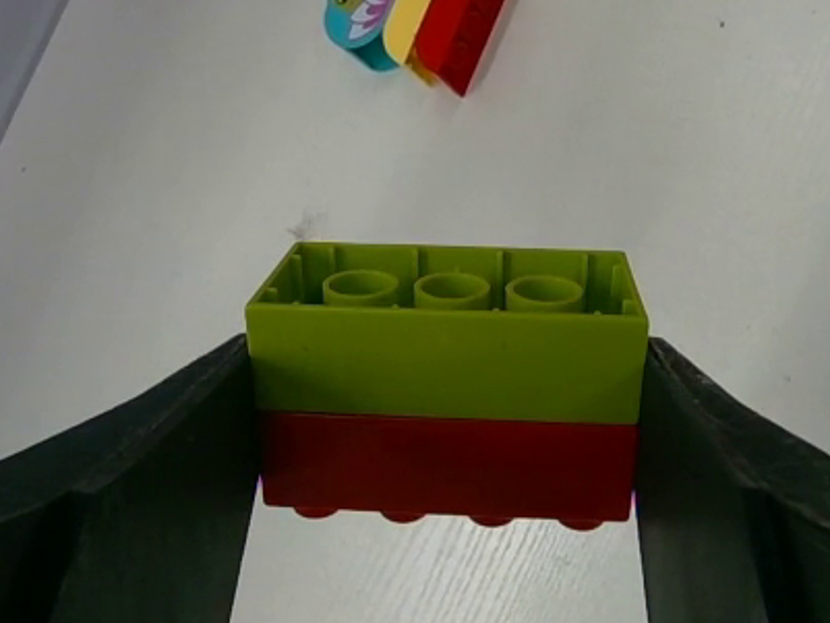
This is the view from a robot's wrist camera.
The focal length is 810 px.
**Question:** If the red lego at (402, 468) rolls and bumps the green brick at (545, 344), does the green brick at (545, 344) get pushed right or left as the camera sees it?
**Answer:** Right.

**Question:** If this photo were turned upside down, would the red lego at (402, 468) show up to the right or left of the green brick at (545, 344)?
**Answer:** Right.

